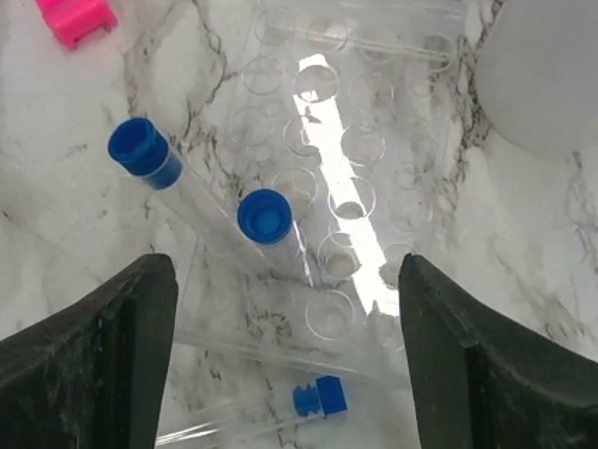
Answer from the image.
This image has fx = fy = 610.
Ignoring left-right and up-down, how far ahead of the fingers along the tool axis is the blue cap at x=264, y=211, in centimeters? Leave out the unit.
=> 0.7
